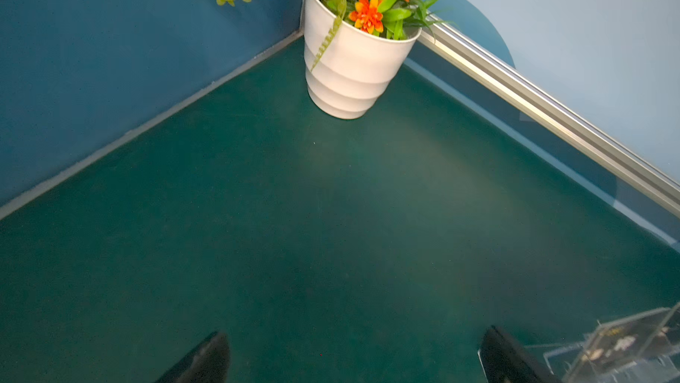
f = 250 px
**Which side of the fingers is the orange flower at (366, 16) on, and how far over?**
About 0.011 meters right.

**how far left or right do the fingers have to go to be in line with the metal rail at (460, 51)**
Probably 0.160 meters right.

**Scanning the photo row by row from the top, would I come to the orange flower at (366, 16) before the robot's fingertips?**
Yes.

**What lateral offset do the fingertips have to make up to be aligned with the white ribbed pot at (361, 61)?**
About 0.007 meters right, I think.

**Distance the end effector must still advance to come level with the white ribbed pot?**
Close to 0.198 meters.

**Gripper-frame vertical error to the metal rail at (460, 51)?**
It's 0.088 meters up in the gripper's frame.

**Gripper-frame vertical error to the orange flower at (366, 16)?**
Approximately 0.114 meters up.

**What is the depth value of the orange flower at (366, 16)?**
Around 0.219 meters.

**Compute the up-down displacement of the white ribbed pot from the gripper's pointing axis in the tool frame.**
You need 0.080 meters up.

